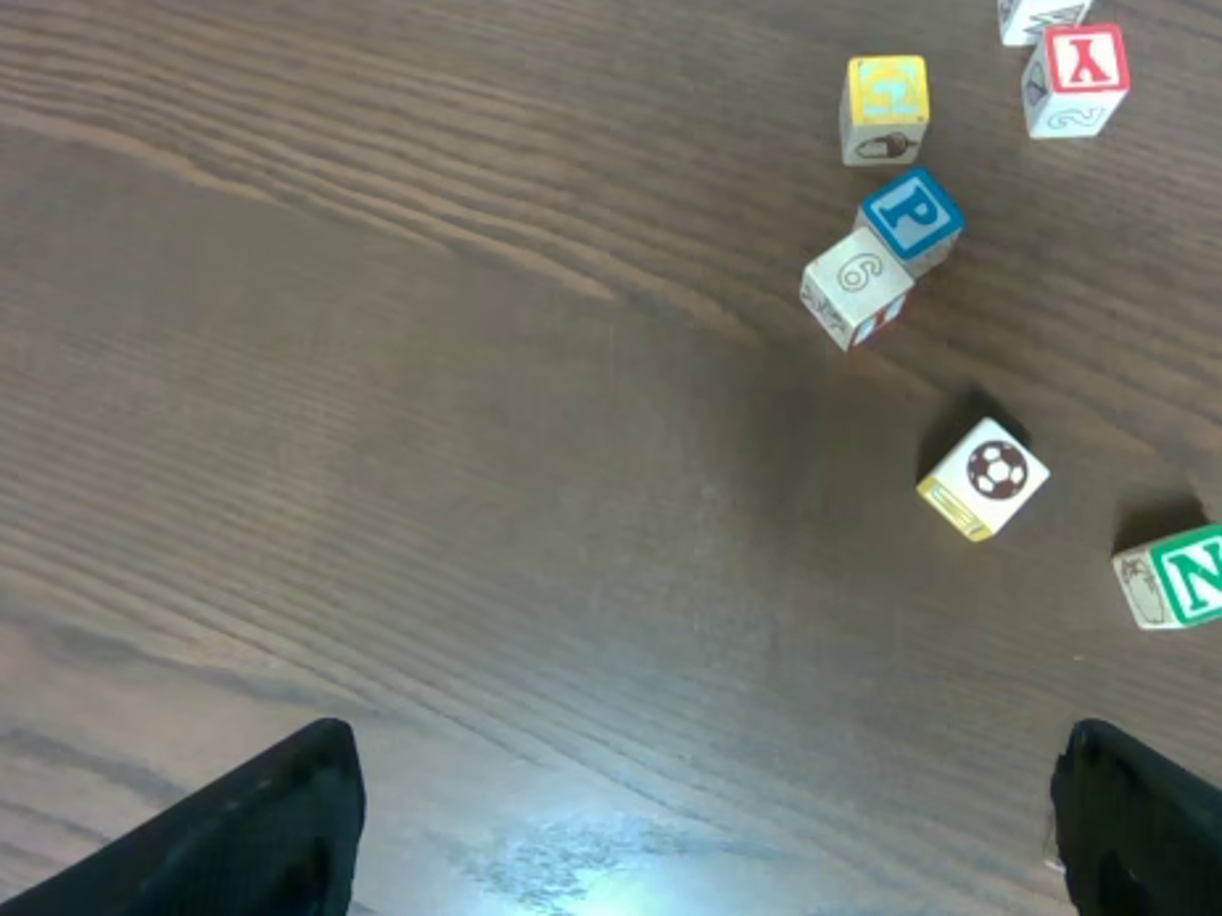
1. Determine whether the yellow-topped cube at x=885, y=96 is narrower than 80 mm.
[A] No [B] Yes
B
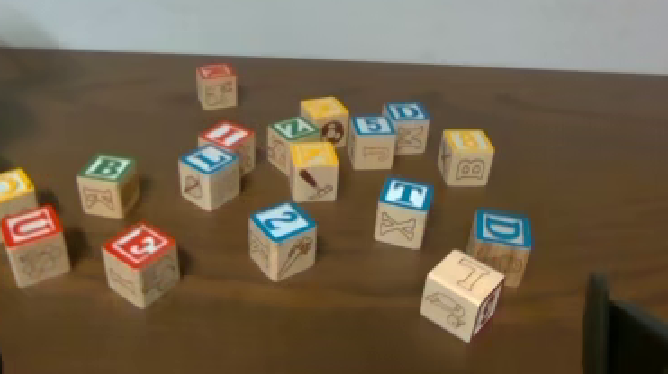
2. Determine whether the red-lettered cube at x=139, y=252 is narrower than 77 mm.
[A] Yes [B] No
A
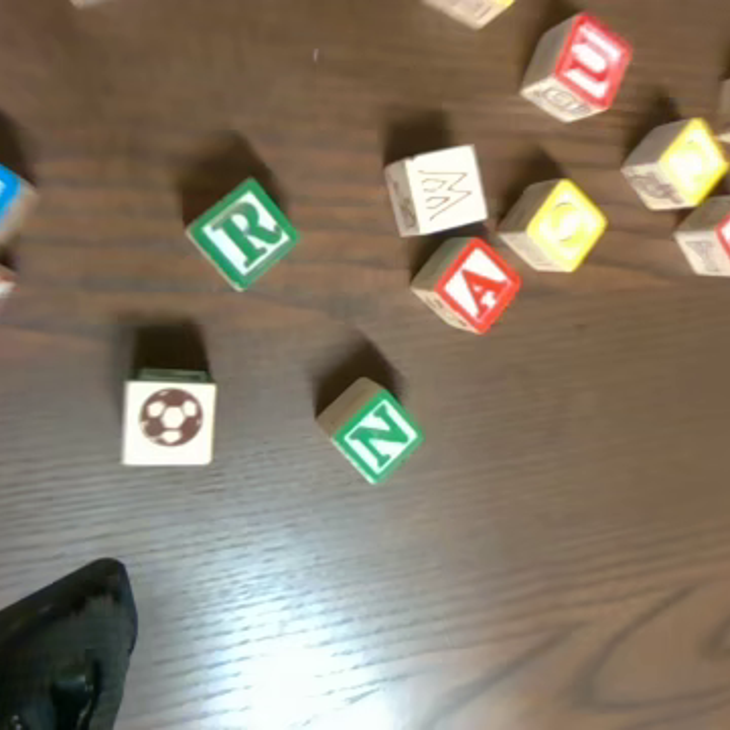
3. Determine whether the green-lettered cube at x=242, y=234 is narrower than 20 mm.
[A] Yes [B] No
B
